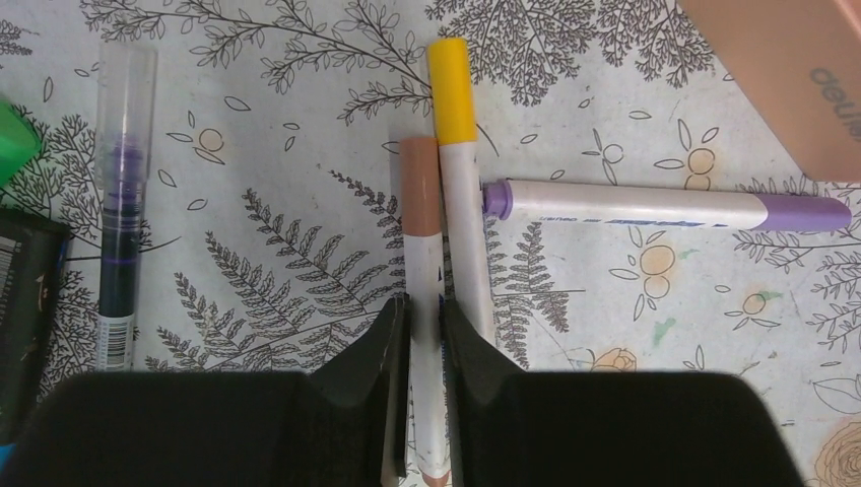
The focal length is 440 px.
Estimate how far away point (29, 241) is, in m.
0.129
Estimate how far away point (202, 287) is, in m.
0.147
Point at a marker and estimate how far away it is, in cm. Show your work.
Location: (548, 202)
Opposite edges: (666, 226), (668, 189)
Size in pixels = √((668 − 666)² + (226 − 189)²) = 37 px
Physical size ≈ 1.2 cm
Distance = focal length × physical size / size in pixels = 440 × 1.2 / 37 = 14.3 cm
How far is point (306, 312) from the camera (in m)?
0.150
